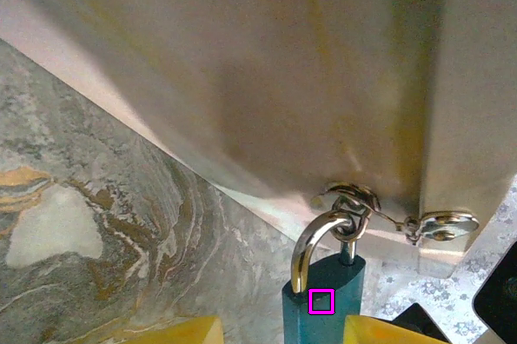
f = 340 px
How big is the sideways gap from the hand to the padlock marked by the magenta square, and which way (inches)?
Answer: right by 0.4
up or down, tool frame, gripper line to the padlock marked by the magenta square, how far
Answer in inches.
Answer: up by 0.4
